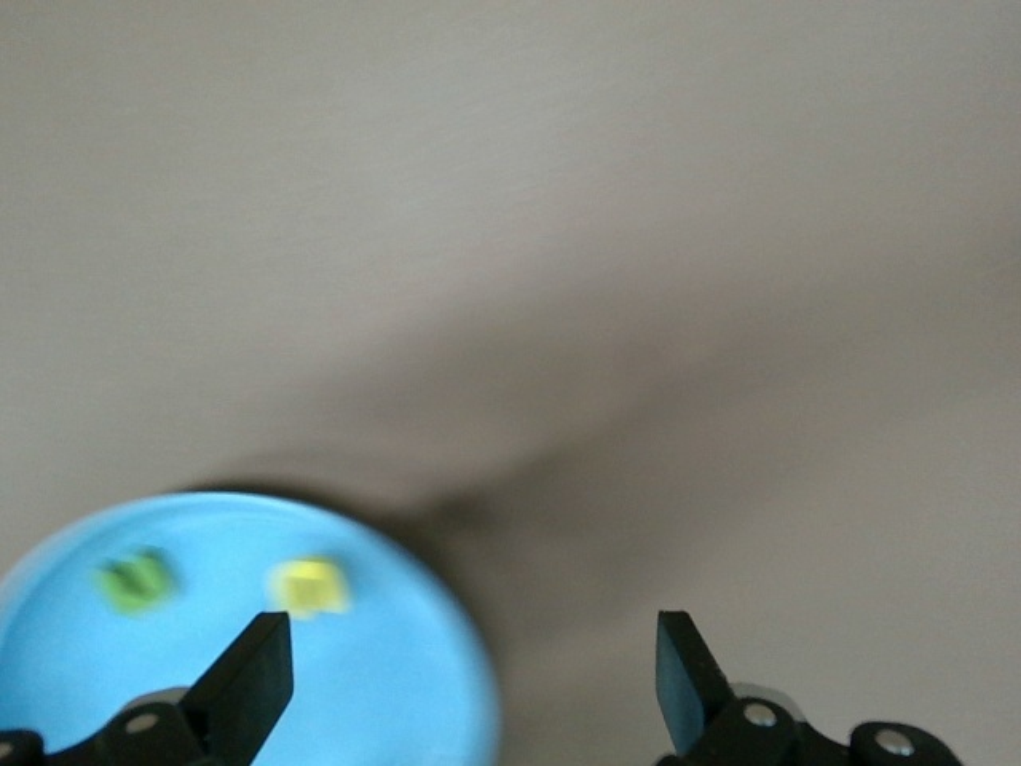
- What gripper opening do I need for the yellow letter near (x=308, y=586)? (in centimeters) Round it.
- 3 centimeters
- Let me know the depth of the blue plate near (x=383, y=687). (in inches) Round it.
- 10 inches
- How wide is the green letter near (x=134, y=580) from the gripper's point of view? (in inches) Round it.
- 1 inch
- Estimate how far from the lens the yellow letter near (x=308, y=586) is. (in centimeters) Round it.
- 25 centimeters
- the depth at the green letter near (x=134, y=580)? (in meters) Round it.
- 0.25 meters
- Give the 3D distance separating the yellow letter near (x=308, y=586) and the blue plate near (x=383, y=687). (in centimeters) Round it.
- 6 centimeters
